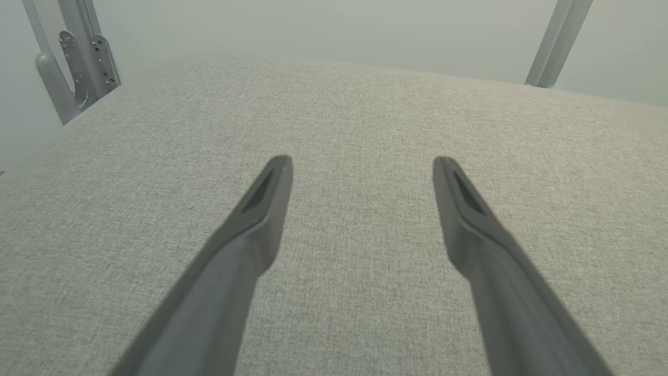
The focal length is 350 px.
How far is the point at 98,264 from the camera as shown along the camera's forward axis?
0.213m

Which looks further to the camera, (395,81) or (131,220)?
(395,81)

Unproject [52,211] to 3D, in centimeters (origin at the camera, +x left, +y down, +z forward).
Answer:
(18.7, 1.6, 24.0)

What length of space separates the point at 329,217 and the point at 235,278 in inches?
6.64

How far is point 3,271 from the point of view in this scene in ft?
0.679

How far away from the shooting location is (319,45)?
0.750 metres

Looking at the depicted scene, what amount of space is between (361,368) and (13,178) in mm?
289

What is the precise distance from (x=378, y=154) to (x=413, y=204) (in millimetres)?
60

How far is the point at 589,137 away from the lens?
12.98 inches

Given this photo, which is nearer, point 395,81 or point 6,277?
point 6,277

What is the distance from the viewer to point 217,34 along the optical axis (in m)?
0.761

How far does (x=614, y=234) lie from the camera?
240mm

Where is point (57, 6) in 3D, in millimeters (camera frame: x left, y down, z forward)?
(574, -373, 695)

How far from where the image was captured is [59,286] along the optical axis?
202 mm

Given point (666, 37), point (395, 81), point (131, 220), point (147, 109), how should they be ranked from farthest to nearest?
point (666, 37) > point (395, 81) > point (147, 109) > point (131, 220)

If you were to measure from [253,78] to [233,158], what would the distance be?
154 mm

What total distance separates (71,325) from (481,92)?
420 millimetres

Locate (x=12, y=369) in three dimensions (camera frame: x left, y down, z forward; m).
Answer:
(0.152, 0.086, 0.174)

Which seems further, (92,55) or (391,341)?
(92,55)

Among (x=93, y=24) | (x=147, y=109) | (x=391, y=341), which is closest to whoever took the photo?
(x=391, y=341)

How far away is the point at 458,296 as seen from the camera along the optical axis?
0.677 ft

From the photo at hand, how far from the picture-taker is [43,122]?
27.72 inches

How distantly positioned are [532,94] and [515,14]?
0.353m
